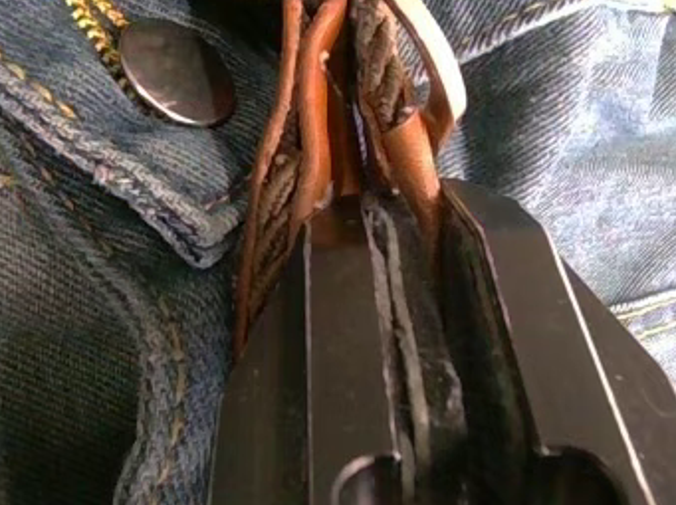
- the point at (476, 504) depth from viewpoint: 68 millimetres
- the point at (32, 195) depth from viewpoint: 87 millimetres
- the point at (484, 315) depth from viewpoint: 69 millimetres
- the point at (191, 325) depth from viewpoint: 87 millimetres
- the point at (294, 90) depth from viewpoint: 88 millimetres
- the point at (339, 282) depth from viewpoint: 70 millimetres
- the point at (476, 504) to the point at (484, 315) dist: 16 millimetres
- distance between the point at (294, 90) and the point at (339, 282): 28 millimetres
